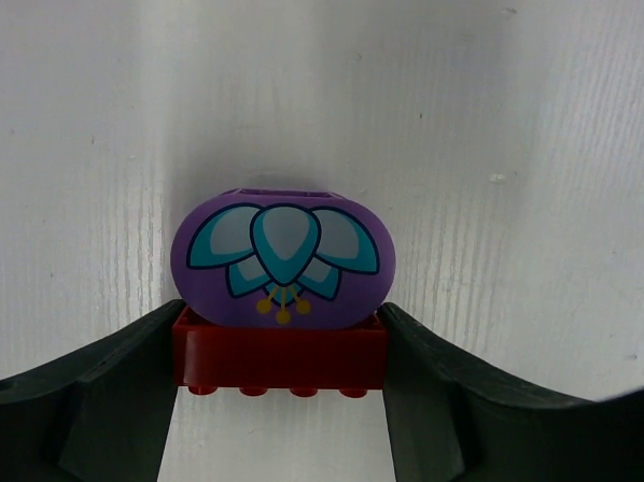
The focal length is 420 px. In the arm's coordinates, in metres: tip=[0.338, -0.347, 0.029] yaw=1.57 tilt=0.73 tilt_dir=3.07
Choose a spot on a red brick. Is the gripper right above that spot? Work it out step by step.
Red brick: pixel (278, 362)
Spot straight below the gripper: (279, 311)
Gap right in the image ≈ -0.001 m
Gap up in the image ≈ -0.007 m
Image right, in the arm's axes = (cos(yaw), sin(yaw)) = (cos(1.57), sin(1.57)) = (0.001, 1.000)
Image up, in the arm's axes = (-sin(yaw), cos(yaw)) = (-1.000, 0.001)
Move = gap right * image right + gap up * image up = -0.001 * (0.001, 1.000) + (-0.007) * (-1.000, 0.001) = (0.007, -0.001) m
Goal = tip + move = (0.338, -0.347) + (0.007, -0.001) = (0.345, -0.348) m
Length of the move = sqrt(0.007^2 + (-0.001)^2) = 0.007 m
Lined up (within 0.02 m)? 0.007 < 0.02, so yes
